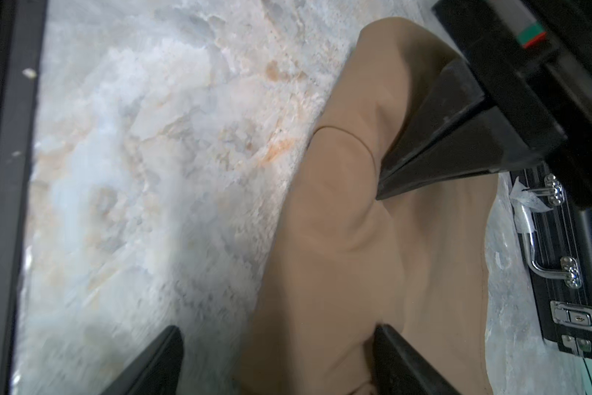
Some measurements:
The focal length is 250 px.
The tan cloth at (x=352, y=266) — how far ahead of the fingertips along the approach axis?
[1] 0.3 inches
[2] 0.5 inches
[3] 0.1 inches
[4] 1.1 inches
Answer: 4
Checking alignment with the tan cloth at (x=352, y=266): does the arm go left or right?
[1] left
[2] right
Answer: 2
